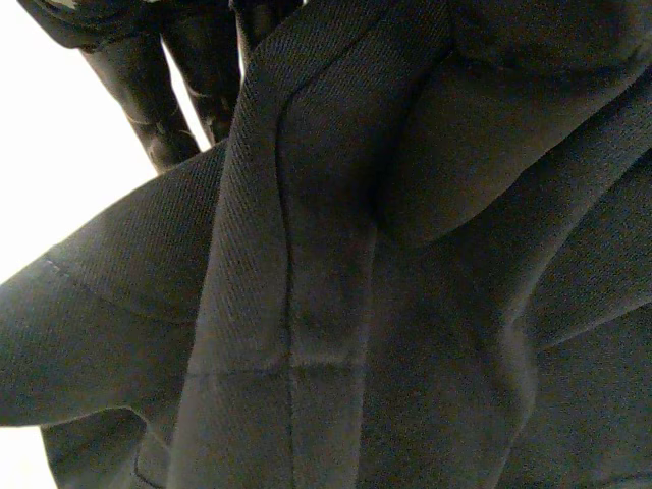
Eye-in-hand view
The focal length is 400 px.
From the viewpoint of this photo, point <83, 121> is 58.7 centimetres away.
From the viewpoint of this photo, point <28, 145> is 56.8 centimetres away.
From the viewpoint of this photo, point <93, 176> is 56.2 centimetres away.
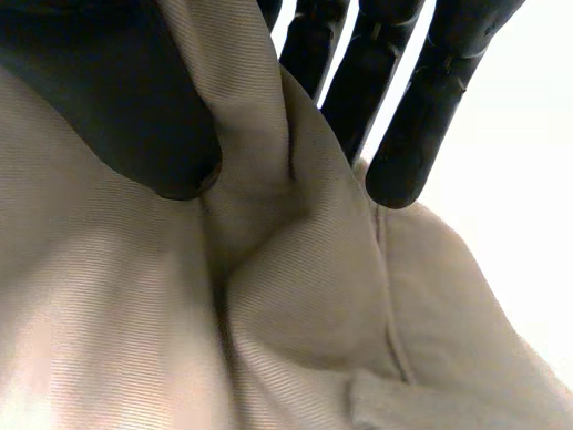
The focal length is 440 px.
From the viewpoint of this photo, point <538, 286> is 67.8 centimetres away.
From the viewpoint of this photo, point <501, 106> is 62.5 centimetres away.
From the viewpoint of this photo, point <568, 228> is 65.7 centimetres away.
